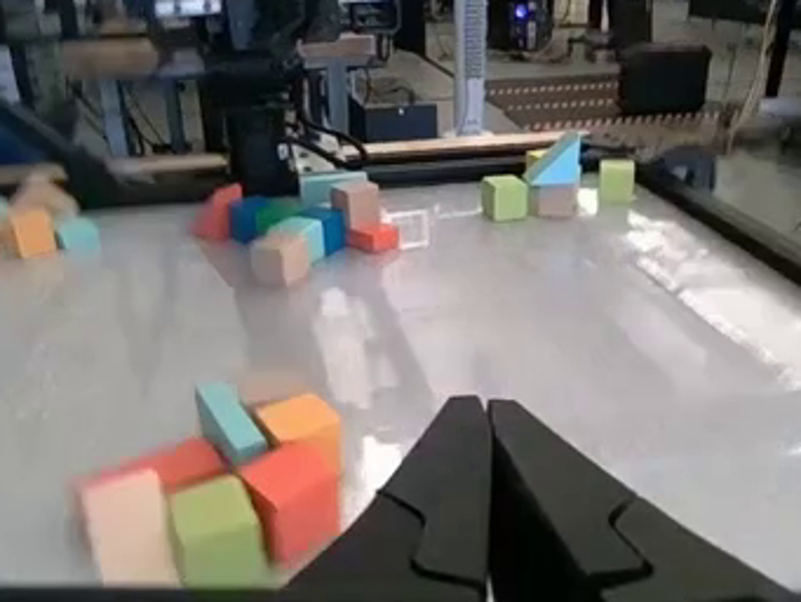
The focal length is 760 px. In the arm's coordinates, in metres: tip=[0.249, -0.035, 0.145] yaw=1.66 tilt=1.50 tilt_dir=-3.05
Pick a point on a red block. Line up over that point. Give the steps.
Red block: pixel (290, 478)
Where the gripper would land: below the picture
Offset right in the picture: about -0.058 m
Offset up in the picture: about 0.179 m
Picture right, in the arm's axes = (cos(yaw), sin(yaw)) = (cos(1.66), sin(1.66)) = (-0.089, 0.996)
Picture up, in the arm's axes = (-sin(yaw), cos(yaw)) = (-0.996, -0.089)
Move = offset right * picture right + offset up * picture up = -0.058 * (-0.089, 0.996) + 0.179 * (-0.996, -0.089) = (-0.173, -0.074) m
New position = tip + move = (0.249, -0.035) + (-0.173, -0.074) = (0.076, -0.109) m
Length of the move = sqrt((-0.173)^2 + (-0.074)^2) = 0.188 m
Lined up before the move (within 0.02 m)? 0.188 >= 0.02, so no
